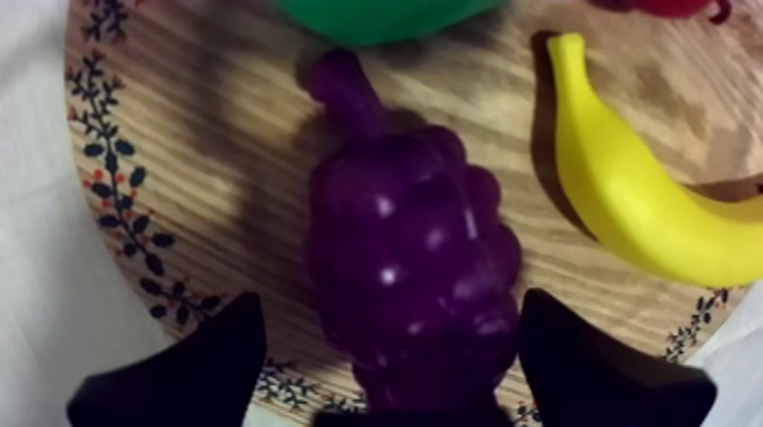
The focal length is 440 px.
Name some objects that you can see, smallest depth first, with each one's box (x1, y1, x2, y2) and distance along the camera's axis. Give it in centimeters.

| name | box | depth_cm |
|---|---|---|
| purple toy grapes | [307, 51, 521, 412] | 9.1 |
| yellow toy banana | [548, 34, 763, 287] | 12.1 |
| round wooden board | [66, 0, 763, 424] | 13.3 |

